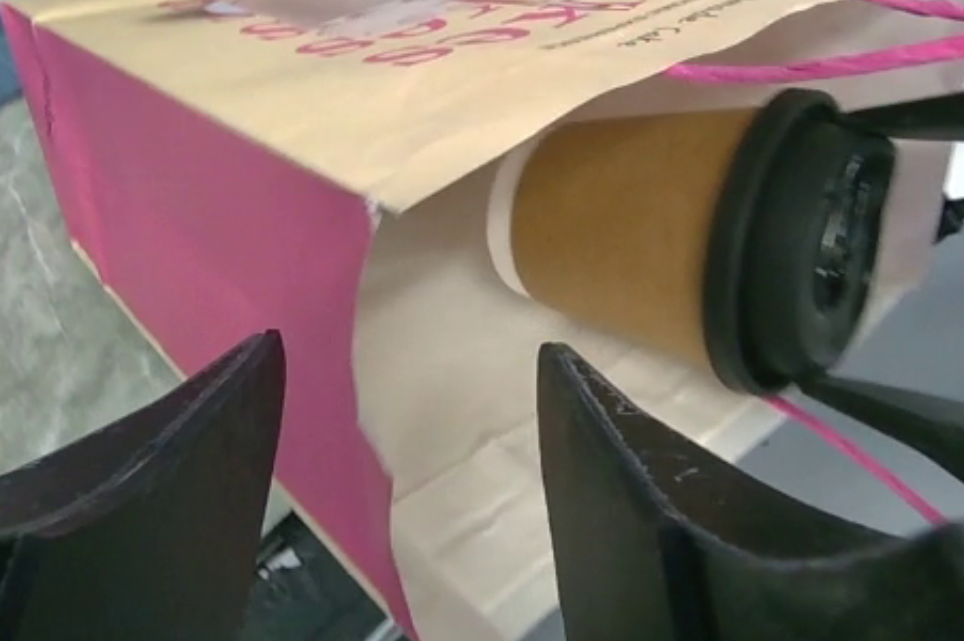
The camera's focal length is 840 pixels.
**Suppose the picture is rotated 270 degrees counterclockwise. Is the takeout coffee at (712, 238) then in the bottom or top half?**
bottom

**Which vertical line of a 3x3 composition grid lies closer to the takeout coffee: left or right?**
right

